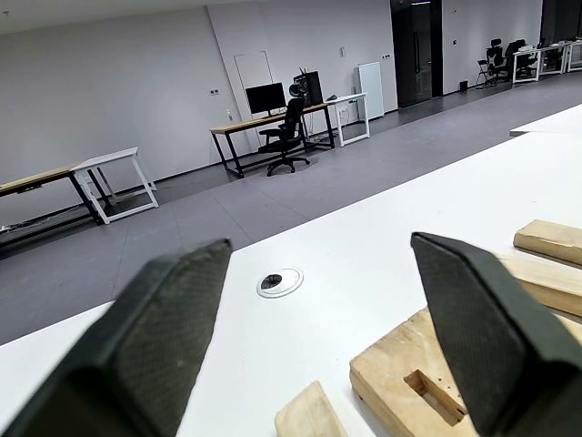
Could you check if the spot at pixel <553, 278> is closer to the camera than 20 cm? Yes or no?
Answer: No.
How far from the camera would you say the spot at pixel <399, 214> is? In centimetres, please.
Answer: About 44.9 cm.
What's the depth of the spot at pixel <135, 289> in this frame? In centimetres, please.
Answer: About 6.0 cm.
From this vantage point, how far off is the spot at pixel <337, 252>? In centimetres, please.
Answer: About 39.2 cm.
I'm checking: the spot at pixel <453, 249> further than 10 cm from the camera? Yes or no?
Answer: No.
